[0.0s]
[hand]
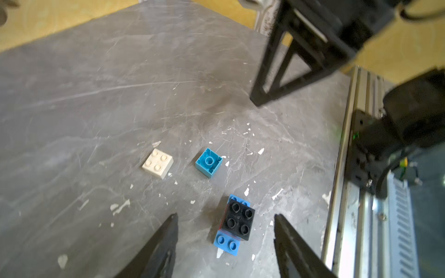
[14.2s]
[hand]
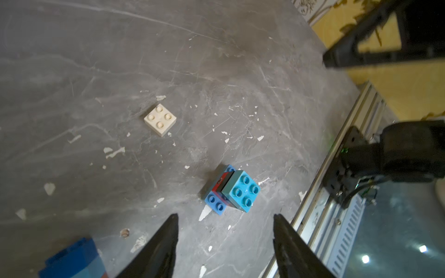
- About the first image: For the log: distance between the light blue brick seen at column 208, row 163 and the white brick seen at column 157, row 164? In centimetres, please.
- roughly 7.8 cm
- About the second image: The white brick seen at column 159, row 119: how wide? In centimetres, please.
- About 3.6 cm, judging by the image.
